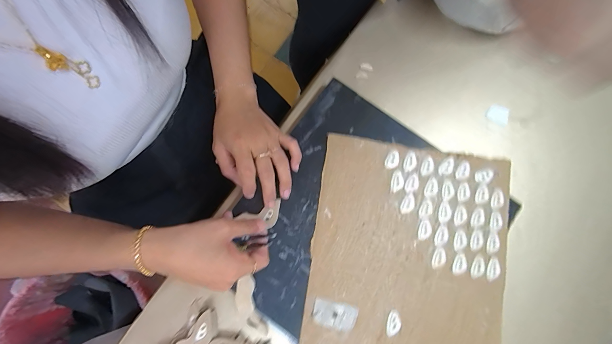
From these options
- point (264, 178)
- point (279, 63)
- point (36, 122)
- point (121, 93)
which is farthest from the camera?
point (279, 63)

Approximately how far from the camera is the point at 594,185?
51.0 centimetres

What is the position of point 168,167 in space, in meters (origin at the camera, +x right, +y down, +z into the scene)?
(-0.194, -0.006, 0.390)

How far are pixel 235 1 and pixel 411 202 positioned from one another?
34.0 cm

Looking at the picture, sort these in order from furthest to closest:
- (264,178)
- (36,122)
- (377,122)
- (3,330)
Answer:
(3,330) → (377,122) → (264,178) → (36,122)

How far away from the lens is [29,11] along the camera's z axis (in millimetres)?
162

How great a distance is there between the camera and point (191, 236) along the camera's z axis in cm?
27.6

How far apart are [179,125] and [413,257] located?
36.2 centimetres

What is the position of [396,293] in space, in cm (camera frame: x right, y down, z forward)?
(11.0, 14.8, 33.5)

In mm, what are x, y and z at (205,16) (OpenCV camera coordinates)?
(-125, -193, 342)

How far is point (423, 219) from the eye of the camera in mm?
349

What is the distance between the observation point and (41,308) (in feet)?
2.525

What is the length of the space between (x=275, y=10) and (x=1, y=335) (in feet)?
4.497

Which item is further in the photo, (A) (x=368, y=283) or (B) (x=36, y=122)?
(A) (x=368, y=283)

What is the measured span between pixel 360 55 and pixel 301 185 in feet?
0.706

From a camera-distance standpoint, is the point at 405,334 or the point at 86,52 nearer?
the point at 86,52

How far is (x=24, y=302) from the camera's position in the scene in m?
0.685

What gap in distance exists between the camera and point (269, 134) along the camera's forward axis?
34.2cm

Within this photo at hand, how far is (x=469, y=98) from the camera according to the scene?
400 millimetres

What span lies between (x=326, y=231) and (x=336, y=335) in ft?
0.396

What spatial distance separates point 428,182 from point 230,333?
317 millimetres

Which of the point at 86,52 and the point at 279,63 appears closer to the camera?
the point at 86,52

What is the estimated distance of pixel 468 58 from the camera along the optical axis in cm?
41.6
